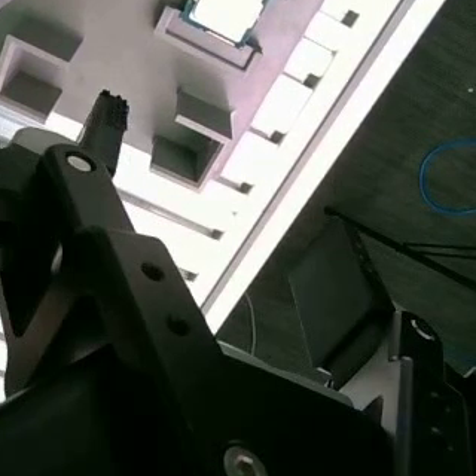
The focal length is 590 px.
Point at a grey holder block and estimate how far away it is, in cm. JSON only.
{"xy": [40, 89], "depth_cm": 33.4}
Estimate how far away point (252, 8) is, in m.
0.30
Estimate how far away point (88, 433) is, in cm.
7.1
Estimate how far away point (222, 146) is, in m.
0.32
